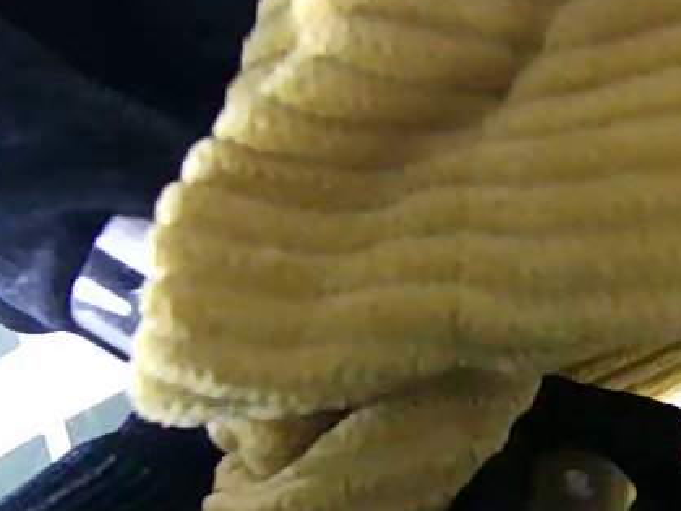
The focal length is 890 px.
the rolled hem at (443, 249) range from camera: 0.09 m.
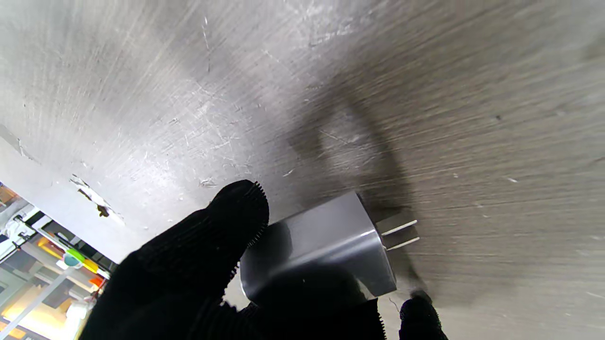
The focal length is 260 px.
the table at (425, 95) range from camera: 0.07 m.
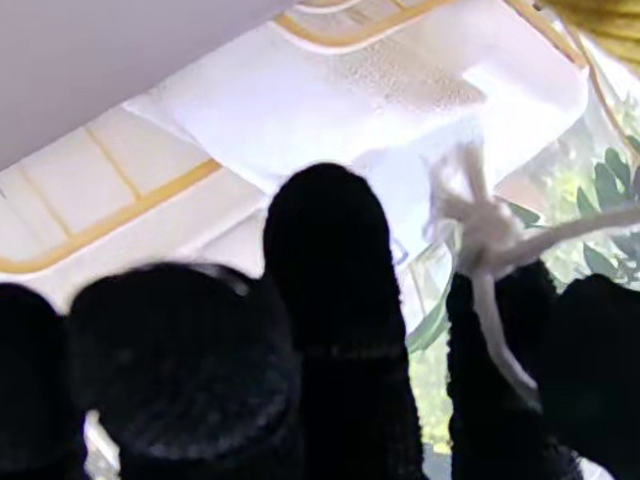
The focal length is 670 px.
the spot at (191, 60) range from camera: 0.50 m.
